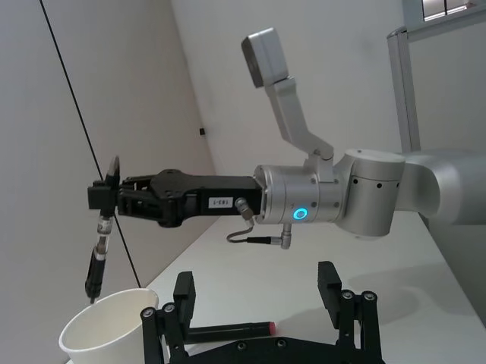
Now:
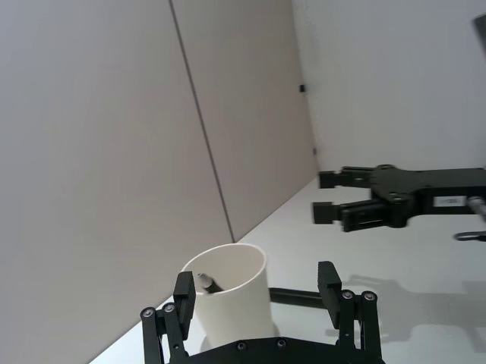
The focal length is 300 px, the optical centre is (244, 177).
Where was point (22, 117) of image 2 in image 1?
out of view
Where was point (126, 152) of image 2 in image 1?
[3, 205]
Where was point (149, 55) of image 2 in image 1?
[32, 102]
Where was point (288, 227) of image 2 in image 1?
[195, 267]
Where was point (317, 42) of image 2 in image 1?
[212, 90]
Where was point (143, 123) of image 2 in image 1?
[26, 173]
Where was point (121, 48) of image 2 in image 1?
out of view
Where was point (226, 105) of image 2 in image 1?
[124, 150]
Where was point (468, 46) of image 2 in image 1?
[330, 97]
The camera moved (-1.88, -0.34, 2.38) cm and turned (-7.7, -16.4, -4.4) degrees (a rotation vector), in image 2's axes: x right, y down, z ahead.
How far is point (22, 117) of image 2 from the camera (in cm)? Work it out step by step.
Same point in image 1: out of view, so can't triangulate
Estimated depth ≈ 30.9 cm
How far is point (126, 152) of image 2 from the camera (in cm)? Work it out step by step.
Same point in image 1: (3, 205)
Lens distortion: small
Corrected for the turn = (3, 205) rotated by (7.7, 16.4, 4.4) degrees = (121, 150)
Parallax in x = 121 - 126 = -5 px, too small to triangulate
Estimated depth ≈ 40.1 cm
